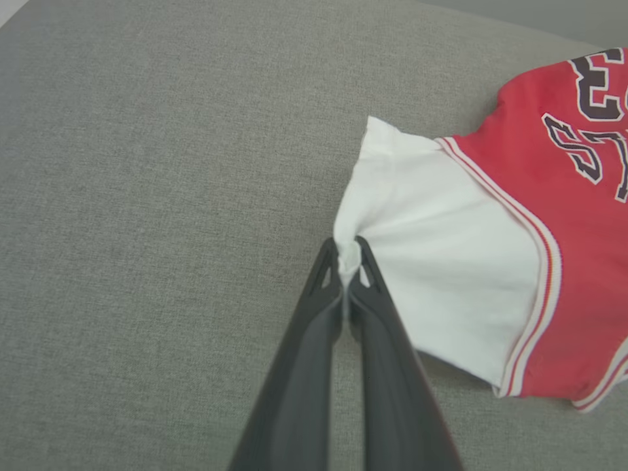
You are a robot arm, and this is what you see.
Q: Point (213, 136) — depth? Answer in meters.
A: 0.232 m
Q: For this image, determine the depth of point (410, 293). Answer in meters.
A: 0.154 m
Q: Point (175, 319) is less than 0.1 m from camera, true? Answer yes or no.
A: no
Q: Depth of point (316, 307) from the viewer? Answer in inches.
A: 3.0 in
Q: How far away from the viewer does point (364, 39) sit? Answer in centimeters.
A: 28.9 cm
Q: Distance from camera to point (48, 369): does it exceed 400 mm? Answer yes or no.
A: no
